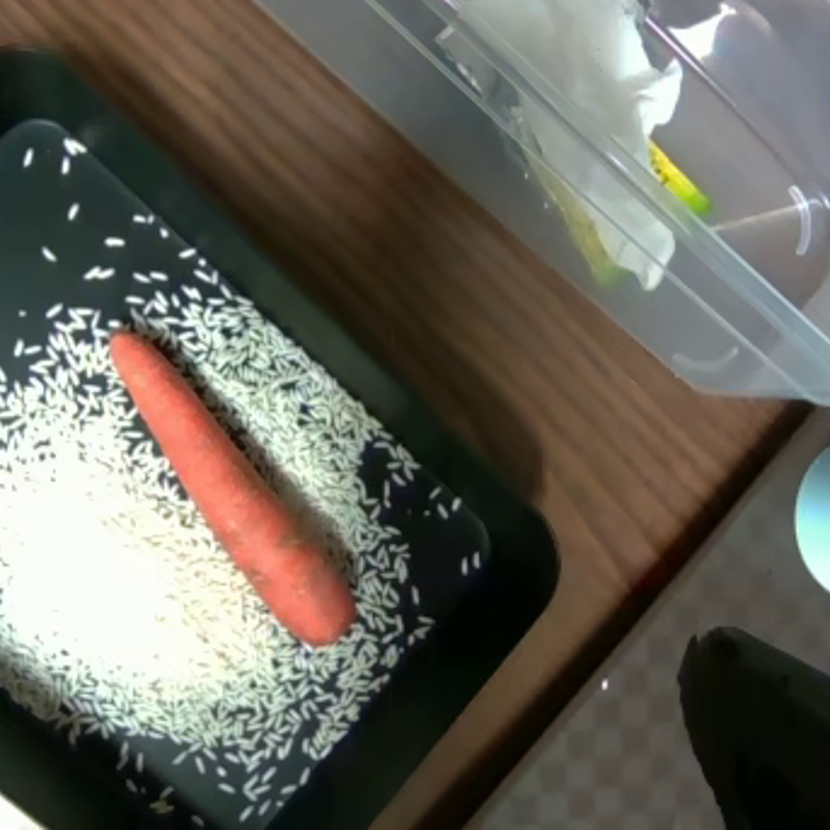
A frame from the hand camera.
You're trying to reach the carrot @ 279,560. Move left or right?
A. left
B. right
A.

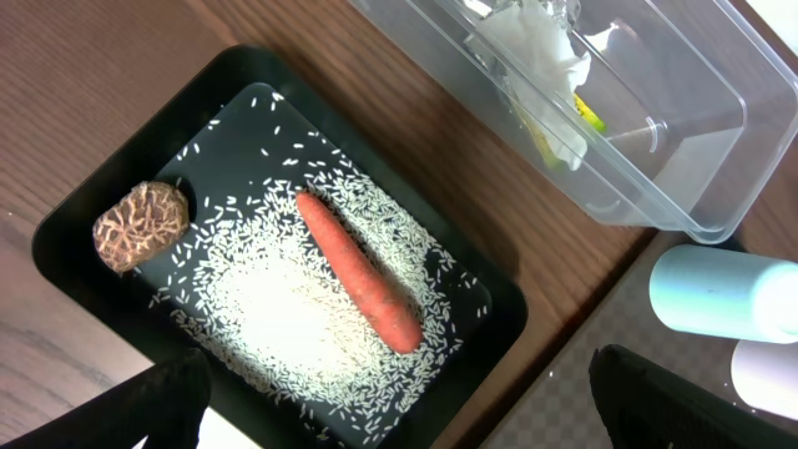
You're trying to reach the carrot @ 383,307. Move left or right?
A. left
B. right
A.

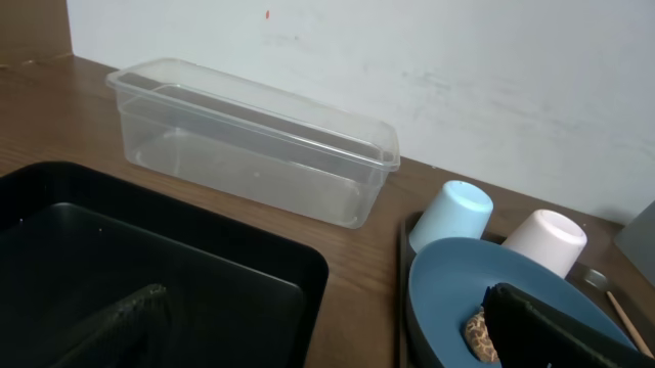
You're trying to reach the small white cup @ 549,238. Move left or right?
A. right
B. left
A.

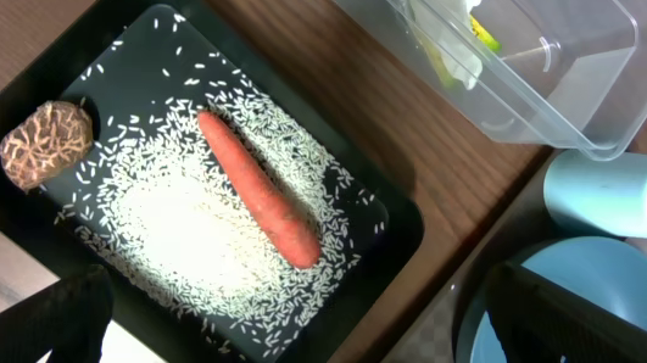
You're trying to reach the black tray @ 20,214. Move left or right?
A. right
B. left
B.

